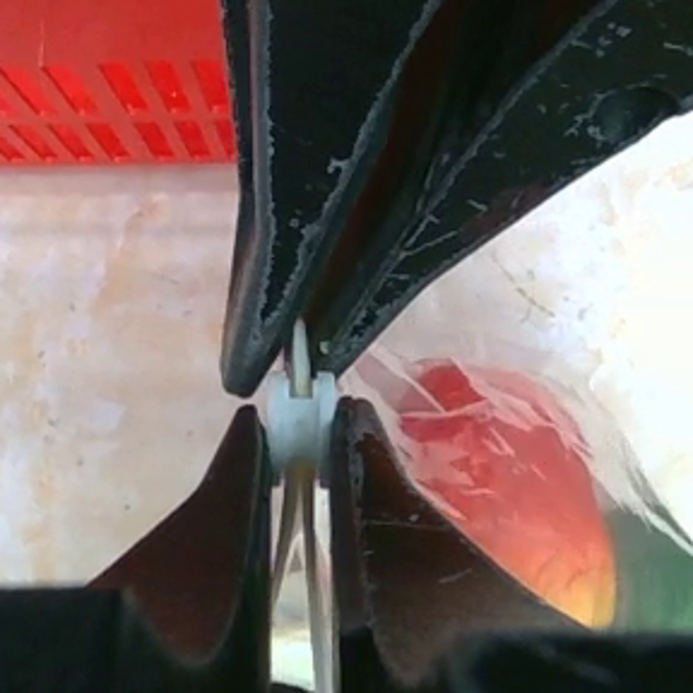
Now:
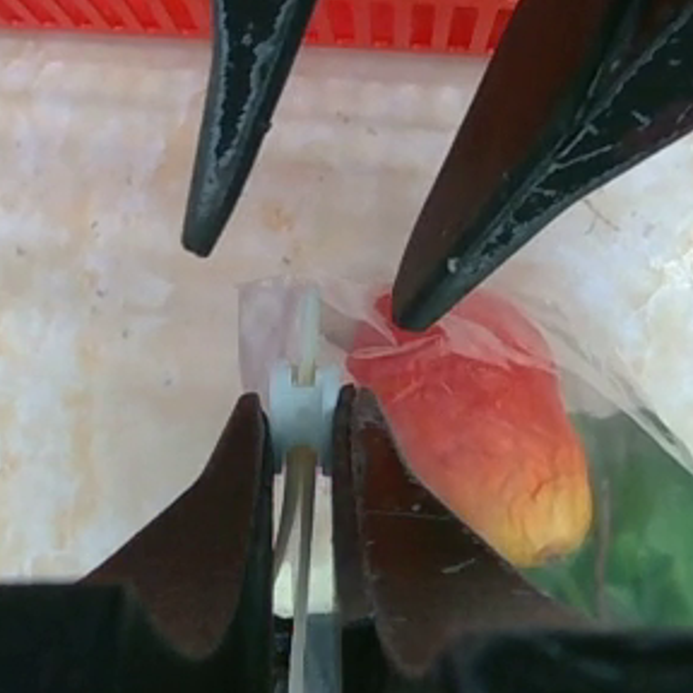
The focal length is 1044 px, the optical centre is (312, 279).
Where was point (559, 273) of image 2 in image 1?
[501, 362]
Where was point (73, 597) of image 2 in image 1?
on the gripper
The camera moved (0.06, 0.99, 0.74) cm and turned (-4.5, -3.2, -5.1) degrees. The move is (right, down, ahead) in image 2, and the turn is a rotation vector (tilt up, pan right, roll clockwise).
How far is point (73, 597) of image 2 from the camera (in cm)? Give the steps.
Same point in image 1: it moves with the camera, so can't triangulate
Depth ≈ 3.4 cm
